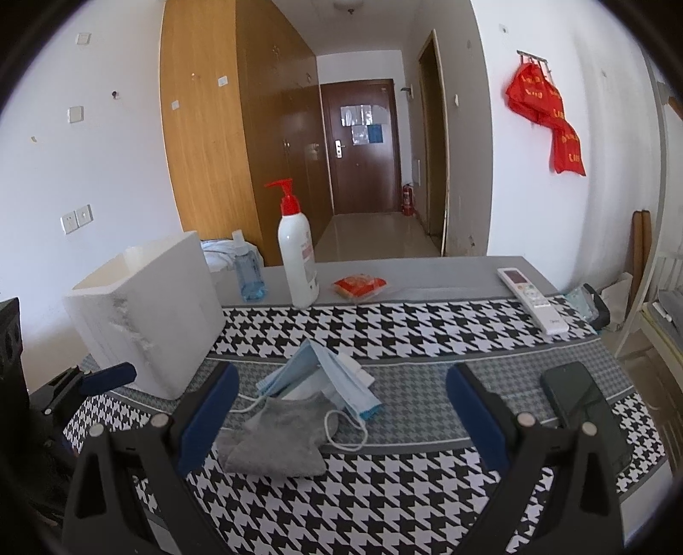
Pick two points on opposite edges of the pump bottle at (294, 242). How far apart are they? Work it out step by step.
Actual span ≈ 19.8 cm
Endpoints: (283, 179), (307, 307)
Apparent span = sqrt((307 - 283)^2 + (307 - 179)^2) = 130 px
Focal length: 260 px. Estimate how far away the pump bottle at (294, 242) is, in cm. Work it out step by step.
Depth = focal length * actual span / apparent span = 260 * 19.8 / 130 = 39.6 cm
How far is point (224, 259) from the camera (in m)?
1.284
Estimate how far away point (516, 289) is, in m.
0.365
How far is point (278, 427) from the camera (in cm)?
21.2
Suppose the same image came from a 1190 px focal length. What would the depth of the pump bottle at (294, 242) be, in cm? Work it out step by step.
Depth = focal length * actual span / apparent span = 1190 * 19.8 / 130 = 181.2 cm
